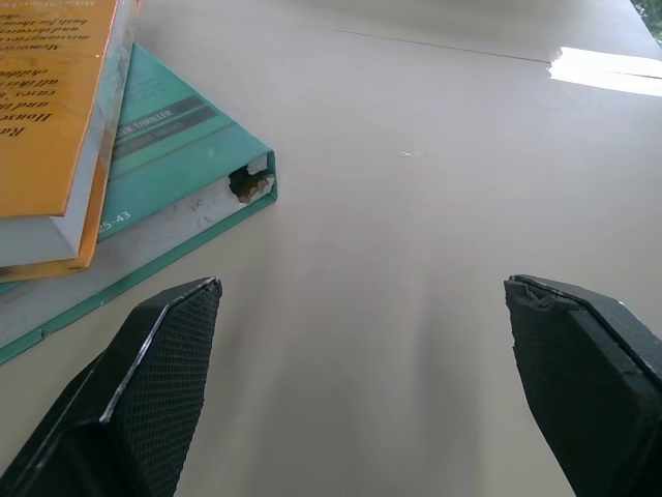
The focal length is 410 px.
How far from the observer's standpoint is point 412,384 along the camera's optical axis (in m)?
0.154

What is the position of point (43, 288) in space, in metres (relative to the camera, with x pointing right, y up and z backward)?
(-0.108, -0.016, -0.156)

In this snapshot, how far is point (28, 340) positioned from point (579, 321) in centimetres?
19.6

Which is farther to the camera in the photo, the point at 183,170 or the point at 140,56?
the point at 140,56

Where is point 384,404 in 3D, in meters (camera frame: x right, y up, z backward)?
(0.022, -0.057, -0.149)

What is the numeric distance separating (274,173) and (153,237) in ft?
0.227

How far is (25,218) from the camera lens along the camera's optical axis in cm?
12.9

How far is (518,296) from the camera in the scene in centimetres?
9.5

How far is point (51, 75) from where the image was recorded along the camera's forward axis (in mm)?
186

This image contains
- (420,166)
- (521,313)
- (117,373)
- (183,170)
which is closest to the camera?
(117,373)

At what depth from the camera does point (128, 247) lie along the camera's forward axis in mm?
175

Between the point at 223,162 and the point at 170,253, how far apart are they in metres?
0.051

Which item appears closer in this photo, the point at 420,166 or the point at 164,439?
the point at 164,439

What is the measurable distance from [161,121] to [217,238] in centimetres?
6.7

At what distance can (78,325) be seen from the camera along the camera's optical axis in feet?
0.591

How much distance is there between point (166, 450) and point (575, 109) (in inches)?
13.30

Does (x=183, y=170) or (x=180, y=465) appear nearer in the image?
(x=180, y=465)

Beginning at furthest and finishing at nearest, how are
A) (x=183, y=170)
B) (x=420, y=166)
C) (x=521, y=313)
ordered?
(x=420, y=166) > (x=183, y=170) > (x=521, y=313)

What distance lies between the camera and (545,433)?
7.9 centimetres

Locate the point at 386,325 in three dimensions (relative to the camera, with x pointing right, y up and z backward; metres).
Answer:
(0.026, -0.033, -0.172)

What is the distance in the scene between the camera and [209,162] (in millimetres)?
192

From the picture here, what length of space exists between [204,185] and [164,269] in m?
0.049

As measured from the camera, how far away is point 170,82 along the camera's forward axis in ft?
0.766
